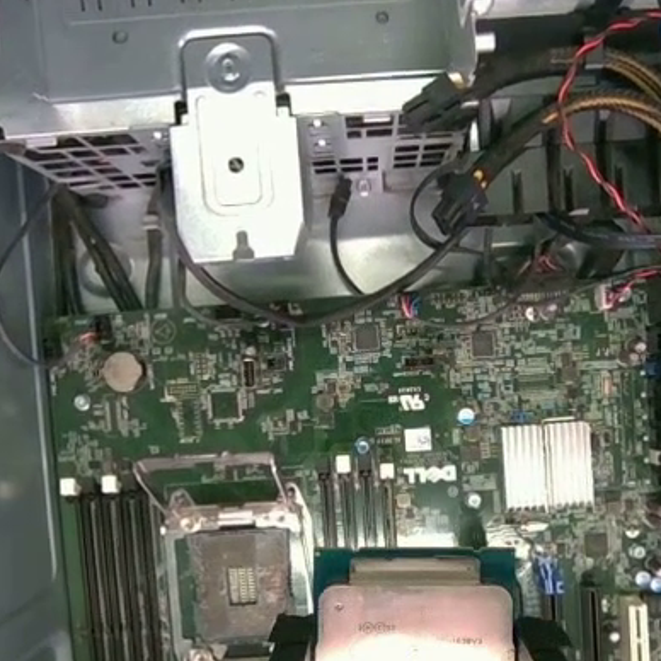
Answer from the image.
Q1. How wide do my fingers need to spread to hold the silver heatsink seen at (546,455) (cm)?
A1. 4.3 centimetres.

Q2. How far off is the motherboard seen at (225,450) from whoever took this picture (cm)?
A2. 34.3 centimetres.

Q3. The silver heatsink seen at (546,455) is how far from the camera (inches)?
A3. 13.2 inches.

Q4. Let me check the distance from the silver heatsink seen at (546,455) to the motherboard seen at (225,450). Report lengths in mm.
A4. 161 millimetres.

